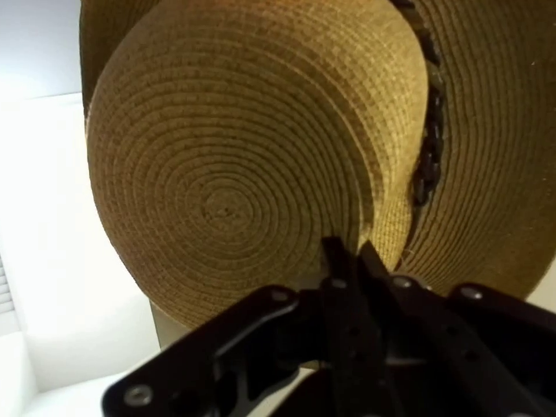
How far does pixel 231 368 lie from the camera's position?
0.10 meters

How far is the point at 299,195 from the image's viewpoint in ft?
0.52

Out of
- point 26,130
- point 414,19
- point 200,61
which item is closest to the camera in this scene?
point 200,61

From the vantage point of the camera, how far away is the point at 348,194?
0.500 ft

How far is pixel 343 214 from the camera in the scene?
6.17 inches

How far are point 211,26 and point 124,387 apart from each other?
0.372 feet

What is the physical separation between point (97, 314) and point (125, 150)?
205.3cm

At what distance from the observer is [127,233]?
0.18m

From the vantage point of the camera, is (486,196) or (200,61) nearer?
(200,61)

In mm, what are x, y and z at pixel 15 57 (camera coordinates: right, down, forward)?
(-1154, -667, 1863)

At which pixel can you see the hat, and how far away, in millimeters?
(223, 197), 168 millimeters

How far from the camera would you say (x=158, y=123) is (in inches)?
6.25

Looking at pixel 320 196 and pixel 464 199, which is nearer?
pixel 320 196

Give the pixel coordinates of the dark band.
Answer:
[429,156]

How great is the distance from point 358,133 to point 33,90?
2143 mm

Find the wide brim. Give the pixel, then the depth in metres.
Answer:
[513, 127], 0.201 metres

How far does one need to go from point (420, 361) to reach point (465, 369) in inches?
0.59

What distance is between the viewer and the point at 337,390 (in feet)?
0.25

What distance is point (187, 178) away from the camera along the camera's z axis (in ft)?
0.55

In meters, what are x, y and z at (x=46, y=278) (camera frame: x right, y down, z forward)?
(-1.038, 0.313, 1.894)
